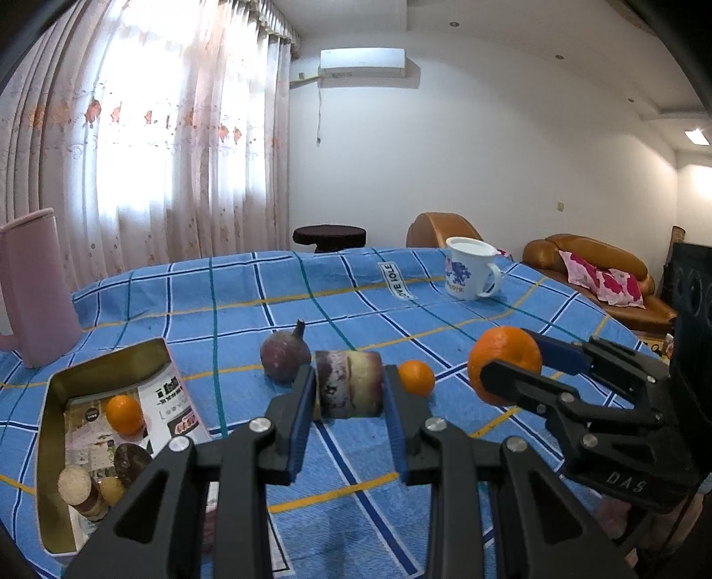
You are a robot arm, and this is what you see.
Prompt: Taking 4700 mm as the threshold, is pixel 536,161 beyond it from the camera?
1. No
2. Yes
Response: 1

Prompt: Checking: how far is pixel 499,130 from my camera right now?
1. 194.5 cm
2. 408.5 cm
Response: 1

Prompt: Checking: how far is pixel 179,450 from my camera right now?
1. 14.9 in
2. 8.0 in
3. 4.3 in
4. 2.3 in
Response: 4

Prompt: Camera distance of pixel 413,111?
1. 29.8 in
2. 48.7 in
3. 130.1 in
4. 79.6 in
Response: 4

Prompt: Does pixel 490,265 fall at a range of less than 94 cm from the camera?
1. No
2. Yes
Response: 2

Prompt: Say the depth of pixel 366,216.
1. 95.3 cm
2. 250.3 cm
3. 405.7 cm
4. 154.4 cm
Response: 2

